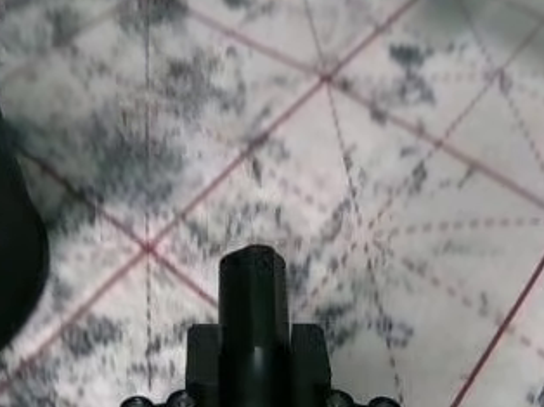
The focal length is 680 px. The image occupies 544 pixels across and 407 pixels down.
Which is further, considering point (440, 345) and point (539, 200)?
point (539, 200)

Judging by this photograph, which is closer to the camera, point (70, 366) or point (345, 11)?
point (70, 366)

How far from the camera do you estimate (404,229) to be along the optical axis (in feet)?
0.757

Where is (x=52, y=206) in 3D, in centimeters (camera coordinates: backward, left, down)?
(-22.7, 7.4, 0.1)

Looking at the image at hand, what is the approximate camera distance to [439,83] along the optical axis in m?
0.272

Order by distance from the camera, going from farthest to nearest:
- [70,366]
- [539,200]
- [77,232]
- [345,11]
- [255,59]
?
[345,11]
[255,59]
[539,200]
[77,232]
[70,366]

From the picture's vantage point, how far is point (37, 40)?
0.901 feet

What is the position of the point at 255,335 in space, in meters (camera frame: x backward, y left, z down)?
(-0.155, 0.004, 0.029)

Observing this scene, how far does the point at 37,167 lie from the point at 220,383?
0.122 meters

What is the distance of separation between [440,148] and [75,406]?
15.2cm

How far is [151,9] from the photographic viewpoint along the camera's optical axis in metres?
0.291

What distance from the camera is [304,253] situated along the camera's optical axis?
223 mm

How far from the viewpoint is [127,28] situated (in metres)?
0.282

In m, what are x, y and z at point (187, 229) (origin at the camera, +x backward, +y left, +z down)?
(-0.225, 0.028, 0.008)

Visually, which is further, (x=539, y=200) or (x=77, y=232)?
(x=539, y=200)

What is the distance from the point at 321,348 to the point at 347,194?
0.092 meters

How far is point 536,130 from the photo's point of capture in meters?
0.261

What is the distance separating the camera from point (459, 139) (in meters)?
0.256

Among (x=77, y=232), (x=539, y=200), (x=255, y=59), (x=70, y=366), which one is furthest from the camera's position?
(x=255, y=59)

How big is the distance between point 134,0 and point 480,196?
167mm

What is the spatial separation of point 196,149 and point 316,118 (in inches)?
1.85

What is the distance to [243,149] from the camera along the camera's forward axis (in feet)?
0.808
